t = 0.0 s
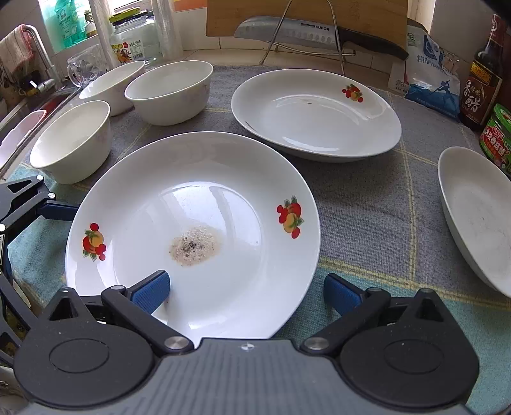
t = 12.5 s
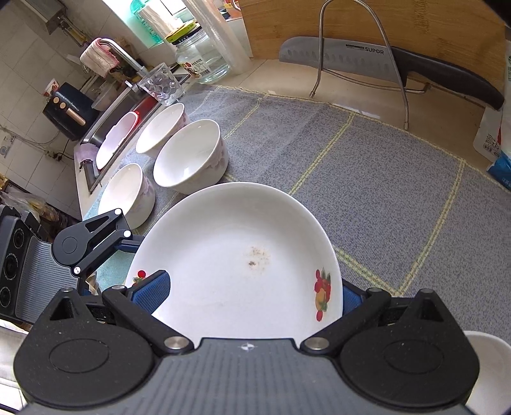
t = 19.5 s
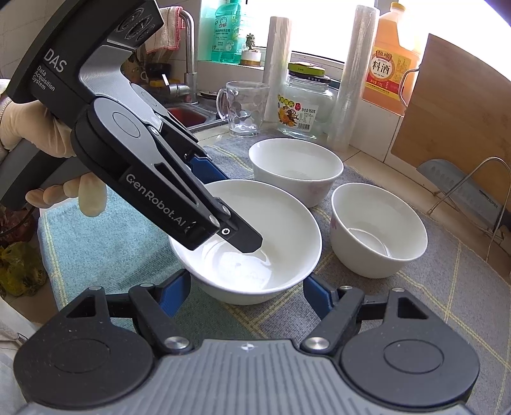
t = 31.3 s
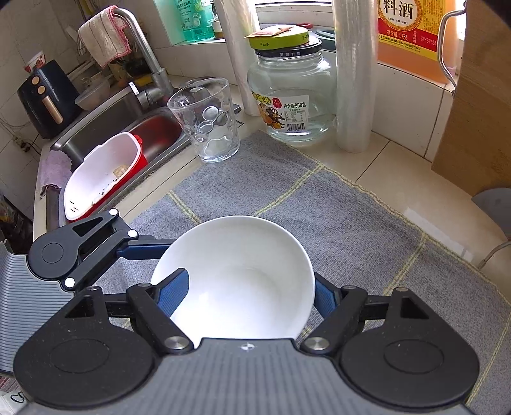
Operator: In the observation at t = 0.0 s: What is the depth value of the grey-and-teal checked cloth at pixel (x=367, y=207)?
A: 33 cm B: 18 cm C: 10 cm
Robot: B
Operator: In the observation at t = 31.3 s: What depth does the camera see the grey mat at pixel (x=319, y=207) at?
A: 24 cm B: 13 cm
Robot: A
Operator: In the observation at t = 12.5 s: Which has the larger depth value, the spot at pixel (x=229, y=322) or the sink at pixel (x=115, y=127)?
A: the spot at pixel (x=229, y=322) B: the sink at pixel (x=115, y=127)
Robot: B
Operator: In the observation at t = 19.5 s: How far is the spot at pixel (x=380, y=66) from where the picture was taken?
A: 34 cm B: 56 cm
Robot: A
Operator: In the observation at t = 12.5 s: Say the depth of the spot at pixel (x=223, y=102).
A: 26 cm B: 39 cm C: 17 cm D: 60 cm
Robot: B
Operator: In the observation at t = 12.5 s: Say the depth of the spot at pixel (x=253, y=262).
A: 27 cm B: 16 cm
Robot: B
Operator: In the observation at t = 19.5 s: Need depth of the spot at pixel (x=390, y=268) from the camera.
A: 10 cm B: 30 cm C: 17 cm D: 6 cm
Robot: C
